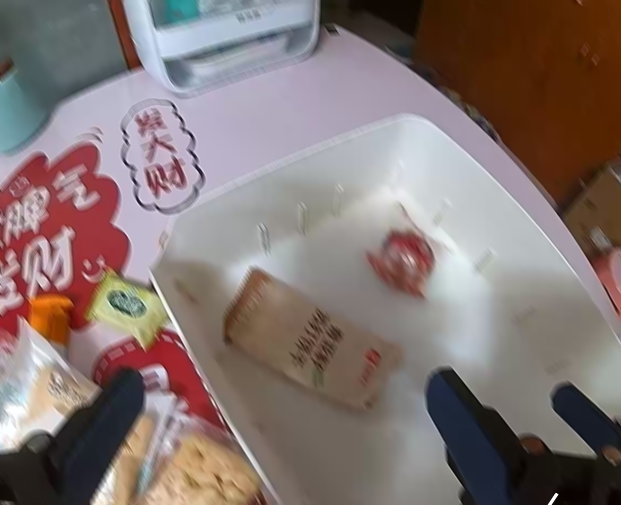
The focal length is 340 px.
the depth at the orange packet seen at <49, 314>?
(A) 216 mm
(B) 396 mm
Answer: A
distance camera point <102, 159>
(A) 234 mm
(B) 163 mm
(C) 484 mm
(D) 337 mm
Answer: D
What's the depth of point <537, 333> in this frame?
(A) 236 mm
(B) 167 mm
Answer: A
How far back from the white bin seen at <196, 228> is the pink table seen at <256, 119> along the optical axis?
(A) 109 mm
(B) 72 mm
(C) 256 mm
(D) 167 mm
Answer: D
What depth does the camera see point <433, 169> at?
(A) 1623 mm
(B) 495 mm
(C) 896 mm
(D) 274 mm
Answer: D
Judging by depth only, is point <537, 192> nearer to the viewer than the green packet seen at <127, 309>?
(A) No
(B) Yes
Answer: A
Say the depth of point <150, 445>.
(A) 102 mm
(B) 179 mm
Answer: B
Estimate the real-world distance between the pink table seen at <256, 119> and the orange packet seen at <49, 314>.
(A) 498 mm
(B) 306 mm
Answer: B
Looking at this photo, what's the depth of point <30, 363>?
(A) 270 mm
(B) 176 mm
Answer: B
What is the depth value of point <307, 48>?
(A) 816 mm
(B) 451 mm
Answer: B
